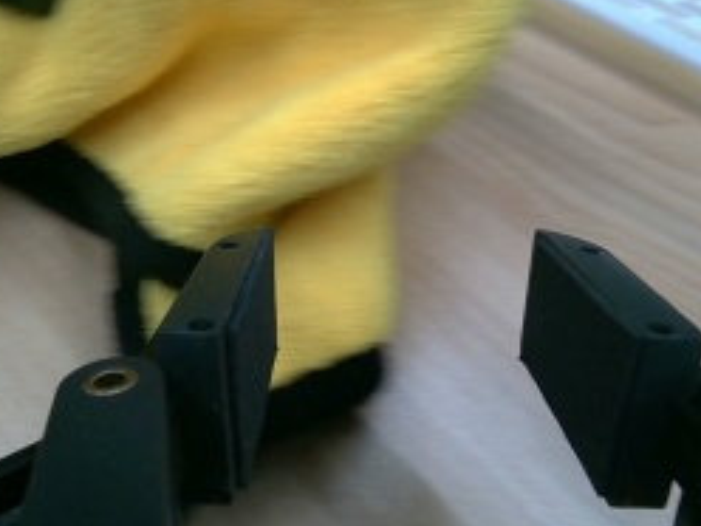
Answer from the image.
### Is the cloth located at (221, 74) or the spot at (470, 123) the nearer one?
The cloth located at (221, 74), I think.

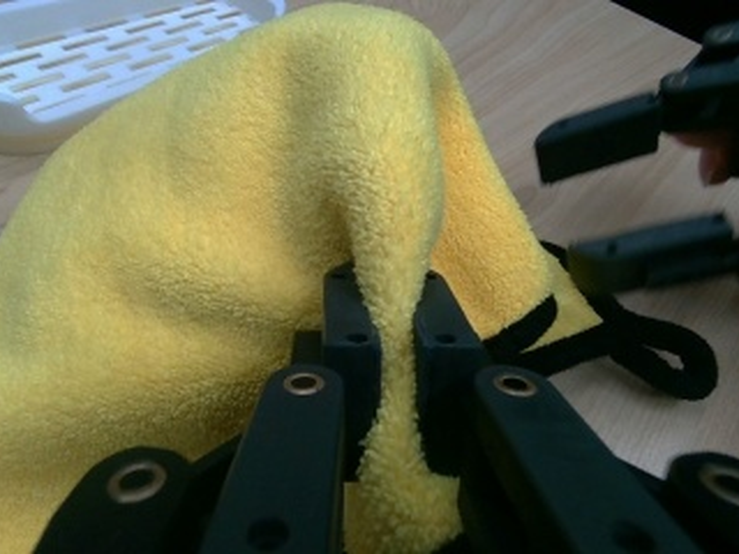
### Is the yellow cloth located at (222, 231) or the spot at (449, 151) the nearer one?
The yellow cloth located at (222, 231), I think.

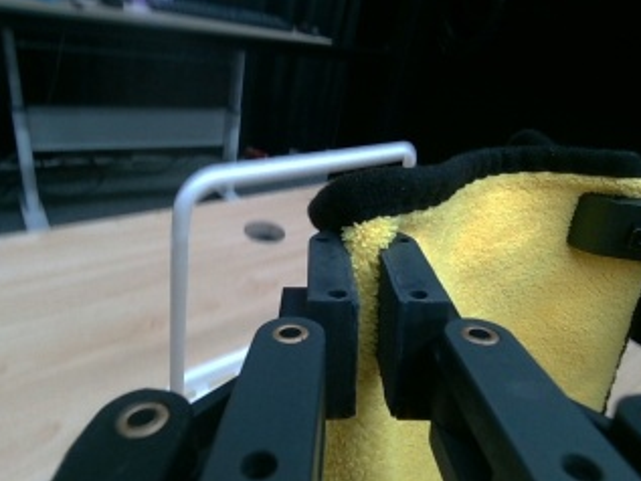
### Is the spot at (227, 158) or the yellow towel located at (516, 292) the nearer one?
The yellow towel located at (516, 292), I think.

